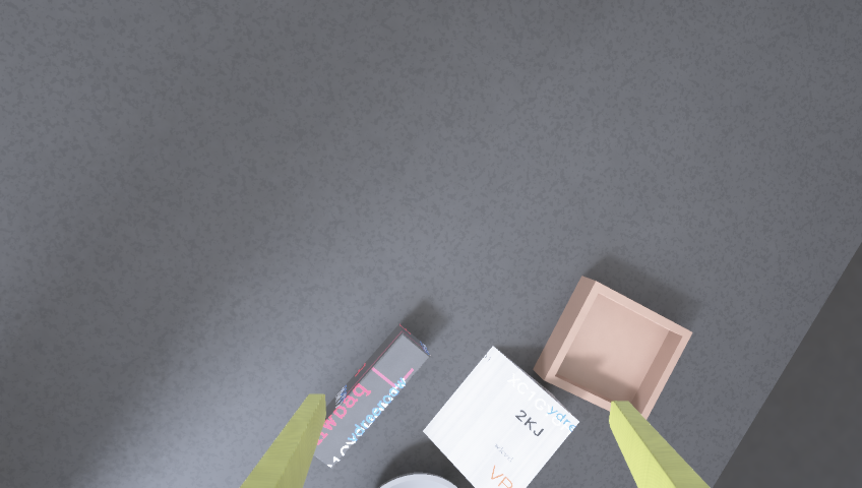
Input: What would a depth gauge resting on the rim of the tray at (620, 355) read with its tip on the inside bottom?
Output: 1.4 centimetres
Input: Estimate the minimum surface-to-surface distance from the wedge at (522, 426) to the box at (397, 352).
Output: 3.9 centimetres
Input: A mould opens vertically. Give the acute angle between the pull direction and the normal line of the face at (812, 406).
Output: 90 degrees
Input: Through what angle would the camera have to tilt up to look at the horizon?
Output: 79 degrees
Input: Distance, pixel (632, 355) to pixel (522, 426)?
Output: 10.1 centimetres
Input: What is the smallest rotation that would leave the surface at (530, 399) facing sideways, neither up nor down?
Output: 52 degrees
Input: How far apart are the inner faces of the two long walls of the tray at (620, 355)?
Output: 6.4 centimetres
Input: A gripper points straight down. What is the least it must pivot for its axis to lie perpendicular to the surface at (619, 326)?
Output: 0 degrees
